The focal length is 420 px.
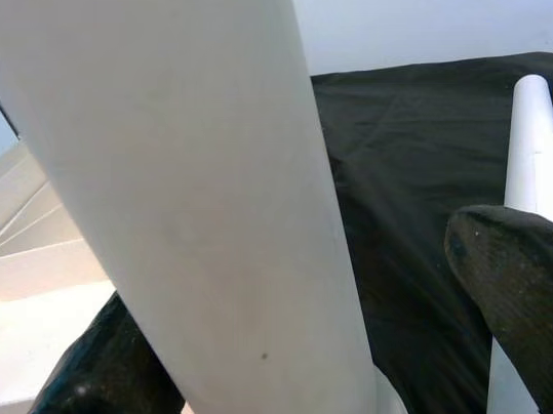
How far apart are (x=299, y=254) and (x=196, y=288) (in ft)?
0.052

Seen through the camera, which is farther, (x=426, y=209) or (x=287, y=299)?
(x=426, y=209)

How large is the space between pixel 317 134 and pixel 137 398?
49mm

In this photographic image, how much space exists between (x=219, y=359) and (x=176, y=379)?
11 millimetres

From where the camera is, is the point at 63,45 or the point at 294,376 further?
the point at 294,376

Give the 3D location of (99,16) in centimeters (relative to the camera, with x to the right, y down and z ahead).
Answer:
(-1.9, -2.1, 4.5)

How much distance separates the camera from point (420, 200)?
38.2cm

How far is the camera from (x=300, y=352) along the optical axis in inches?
2.63

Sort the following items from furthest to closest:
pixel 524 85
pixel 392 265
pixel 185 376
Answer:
pixel 524 85 → pixel 392 265 → pixel 185 376

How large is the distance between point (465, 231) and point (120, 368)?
7.4cm

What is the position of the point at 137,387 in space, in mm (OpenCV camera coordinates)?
(-21, 28, 64)

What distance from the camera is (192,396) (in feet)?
0.226

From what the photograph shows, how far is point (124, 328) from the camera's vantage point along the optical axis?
0.066 m

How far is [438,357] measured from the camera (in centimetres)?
21.5

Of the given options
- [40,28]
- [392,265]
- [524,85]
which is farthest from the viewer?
[524,85]

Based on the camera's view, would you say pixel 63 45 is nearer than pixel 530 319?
Yes

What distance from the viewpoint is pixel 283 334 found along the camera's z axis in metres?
0.064

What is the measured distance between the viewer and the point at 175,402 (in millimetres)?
71

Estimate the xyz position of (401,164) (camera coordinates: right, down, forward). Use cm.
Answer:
(13.8, -4.7, 45.3)

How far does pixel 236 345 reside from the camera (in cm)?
6.2

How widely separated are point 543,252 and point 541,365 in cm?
1.9

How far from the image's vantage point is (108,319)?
0.067 m
